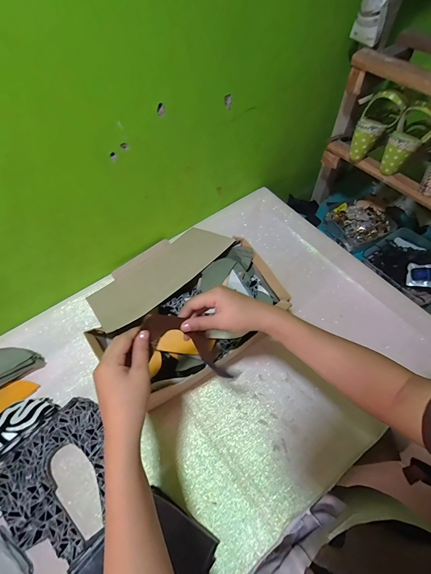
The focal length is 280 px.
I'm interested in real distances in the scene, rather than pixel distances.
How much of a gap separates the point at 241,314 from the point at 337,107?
2.376 ft

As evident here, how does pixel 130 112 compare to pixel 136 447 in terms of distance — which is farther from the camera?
pixel 130 112

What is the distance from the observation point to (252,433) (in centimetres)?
50.4

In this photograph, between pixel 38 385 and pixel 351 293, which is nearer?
pixel 38 385

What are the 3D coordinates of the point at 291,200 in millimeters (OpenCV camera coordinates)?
(256, -292, 956)

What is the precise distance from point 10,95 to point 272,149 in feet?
2.02

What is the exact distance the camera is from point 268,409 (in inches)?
20.55

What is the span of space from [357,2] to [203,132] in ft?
1.30

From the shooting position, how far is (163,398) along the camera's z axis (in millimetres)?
520

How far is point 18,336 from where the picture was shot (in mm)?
598

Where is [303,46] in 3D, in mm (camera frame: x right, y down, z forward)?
(201, -552, 651)

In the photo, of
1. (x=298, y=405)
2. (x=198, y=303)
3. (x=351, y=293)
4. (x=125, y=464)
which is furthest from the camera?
(x=351, y=293)

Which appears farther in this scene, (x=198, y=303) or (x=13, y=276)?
(x=13, y=276)

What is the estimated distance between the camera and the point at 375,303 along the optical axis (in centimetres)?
60.7

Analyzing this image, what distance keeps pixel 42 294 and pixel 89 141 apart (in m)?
0.33

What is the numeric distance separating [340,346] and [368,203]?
65.5 cm

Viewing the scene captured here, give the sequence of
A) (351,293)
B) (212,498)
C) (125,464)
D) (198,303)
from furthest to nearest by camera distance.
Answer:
(351,293)
(212,498)
(198,303)
(125,464)

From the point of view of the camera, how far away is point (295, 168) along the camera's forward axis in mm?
890

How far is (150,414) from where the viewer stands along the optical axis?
0.51 meters

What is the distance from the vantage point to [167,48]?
44.1cm

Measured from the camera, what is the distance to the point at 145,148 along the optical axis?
1.711 feet

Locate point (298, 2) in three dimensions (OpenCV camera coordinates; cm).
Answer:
(16.9, -58.0, 57.8)

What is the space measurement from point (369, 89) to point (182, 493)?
0.88 meters
